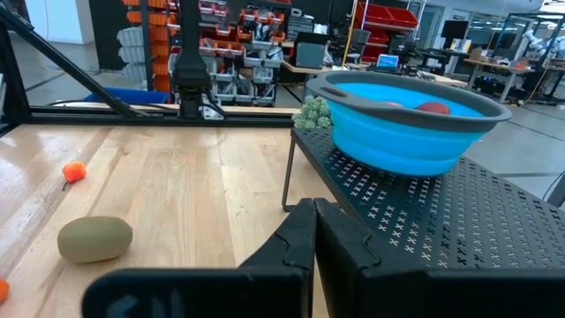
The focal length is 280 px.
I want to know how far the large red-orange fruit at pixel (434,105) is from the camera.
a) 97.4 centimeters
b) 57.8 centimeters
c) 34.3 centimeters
c)
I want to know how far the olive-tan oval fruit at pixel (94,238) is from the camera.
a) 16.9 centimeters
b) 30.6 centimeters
b)
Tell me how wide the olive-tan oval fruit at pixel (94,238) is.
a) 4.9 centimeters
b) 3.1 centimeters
a)
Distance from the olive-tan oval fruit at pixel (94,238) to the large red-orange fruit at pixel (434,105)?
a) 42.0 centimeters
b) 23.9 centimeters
a)
